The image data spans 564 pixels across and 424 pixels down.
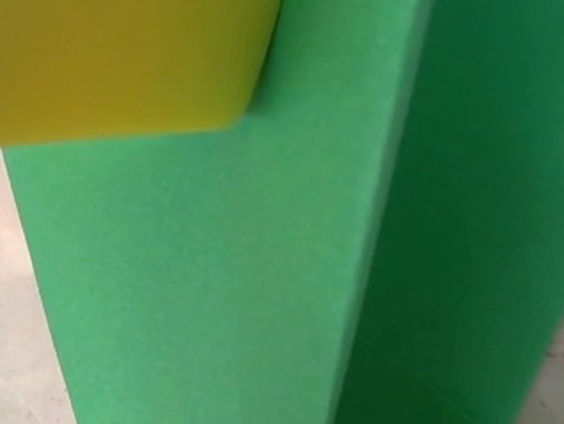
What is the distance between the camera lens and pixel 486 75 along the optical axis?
0.253 ft

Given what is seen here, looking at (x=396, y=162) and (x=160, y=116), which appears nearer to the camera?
(x=160, y=116)

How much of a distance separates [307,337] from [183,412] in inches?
0.97

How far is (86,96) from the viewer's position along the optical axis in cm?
4.7

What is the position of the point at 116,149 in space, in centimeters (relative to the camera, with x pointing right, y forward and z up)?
(-2.5, 10.7, 0.9)

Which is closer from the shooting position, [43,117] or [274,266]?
[43,117]

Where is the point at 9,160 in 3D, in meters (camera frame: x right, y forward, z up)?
(-0.047, 0.119, 0.009)

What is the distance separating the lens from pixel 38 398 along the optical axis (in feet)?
0.379

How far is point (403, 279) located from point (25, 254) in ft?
0.225

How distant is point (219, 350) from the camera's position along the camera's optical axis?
0.311 feet

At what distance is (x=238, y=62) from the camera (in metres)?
0.063

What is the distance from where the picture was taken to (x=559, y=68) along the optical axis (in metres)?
0.074

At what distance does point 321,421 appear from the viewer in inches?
3.29

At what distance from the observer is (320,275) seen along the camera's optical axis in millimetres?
84

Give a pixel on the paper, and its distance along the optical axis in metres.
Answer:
(213,306), 0.096 metres

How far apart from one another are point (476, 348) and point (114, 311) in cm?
5.4

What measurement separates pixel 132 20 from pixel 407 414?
0.055 metres

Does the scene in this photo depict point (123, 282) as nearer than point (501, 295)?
No
